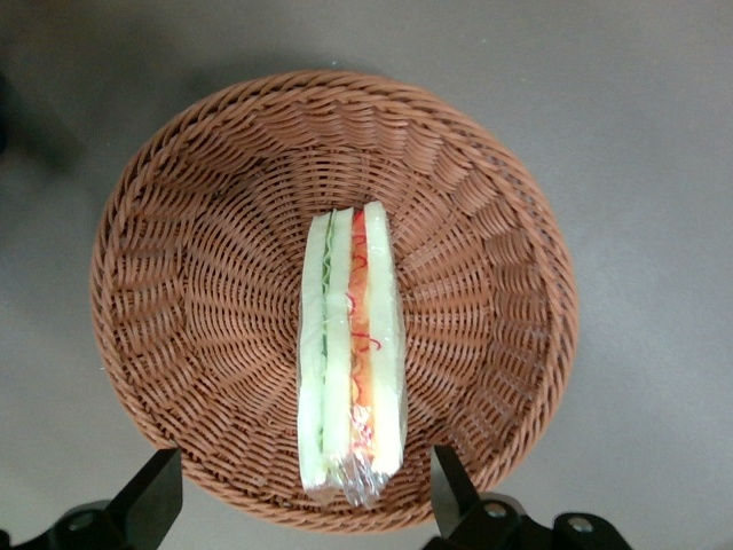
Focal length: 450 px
Could you check which is nearer to the camera, the sandwich at (x=349, y=367) or the basket at (x=172, y=288)?
Answer: the sandwich
How wide is the basket at (x=172, y=288) from the gripper's point of view?
Answer: around 11.2 inches
Now find how far the basket at (x=172, y=288) is from the sandwich at (x=349, y=367).
Answer: around 6.4 inches
